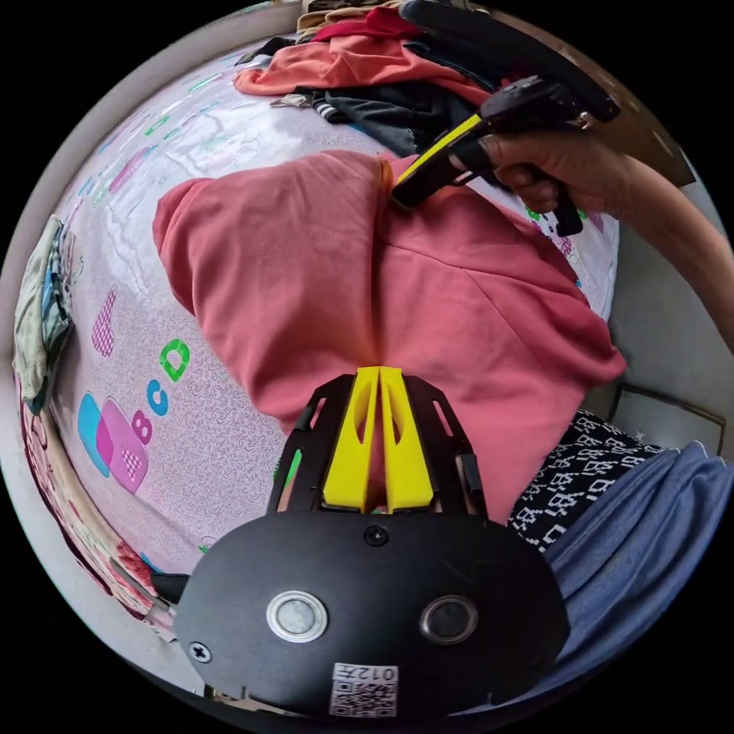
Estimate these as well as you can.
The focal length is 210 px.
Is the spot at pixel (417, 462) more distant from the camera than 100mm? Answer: no
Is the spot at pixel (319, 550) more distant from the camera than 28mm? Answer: yes
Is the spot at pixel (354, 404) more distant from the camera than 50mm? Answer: yes
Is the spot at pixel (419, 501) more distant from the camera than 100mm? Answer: no
